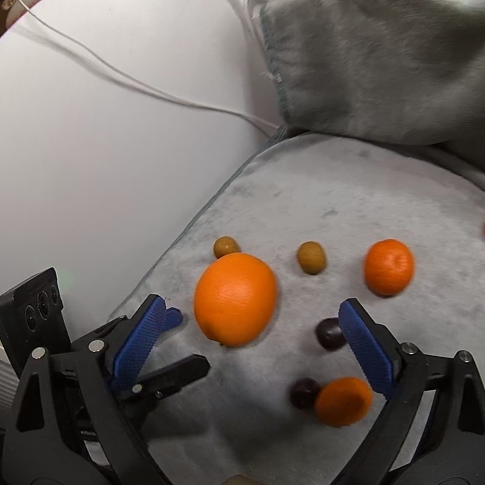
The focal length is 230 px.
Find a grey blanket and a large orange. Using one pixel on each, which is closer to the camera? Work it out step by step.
Grey blanket: pixel (400, 71), depth ~ 13.3 cm
Large orange: pixel (237, 292), depth ~ 15.8 cm
Compare the depths: 13.3 < 15.8
Answer: grey blanket
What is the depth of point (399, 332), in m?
0.129
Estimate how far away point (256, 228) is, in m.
0.247
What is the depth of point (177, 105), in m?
0.233
